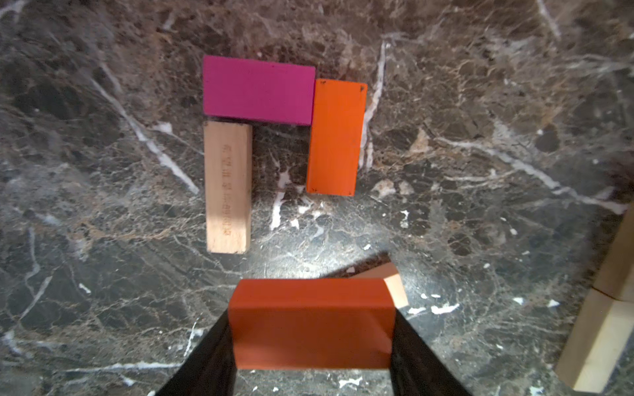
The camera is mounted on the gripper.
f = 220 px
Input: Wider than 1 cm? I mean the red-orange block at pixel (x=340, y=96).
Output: Yes
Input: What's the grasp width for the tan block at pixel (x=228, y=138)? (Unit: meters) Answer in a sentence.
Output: Measured across, the tan block at pixel (x=228, y=138) comes to 0.027 m.
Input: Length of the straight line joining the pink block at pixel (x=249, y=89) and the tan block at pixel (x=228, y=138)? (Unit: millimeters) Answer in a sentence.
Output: distance from the pink block at pixel (x=249, y=89) to the tan block at pixel (x=228, y=138) is roughly 28 mm
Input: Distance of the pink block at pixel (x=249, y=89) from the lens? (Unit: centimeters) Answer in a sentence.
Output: From where the picture was taken, the pink block at pixel (x=249, y=89) is about 12.2 cm away.
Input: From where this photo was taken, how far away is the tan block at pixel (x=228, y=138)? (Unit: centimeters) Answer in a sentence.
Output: The tan block at pixel (x=228, y=138) sits 12.7 cm from the camera.
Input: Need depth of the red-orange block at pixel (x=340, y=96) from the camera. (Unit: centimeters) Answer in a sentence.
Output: From the viewpoint of this photo, the red-orange block at pixel (x=340, y=96) is 12.3 cm away.
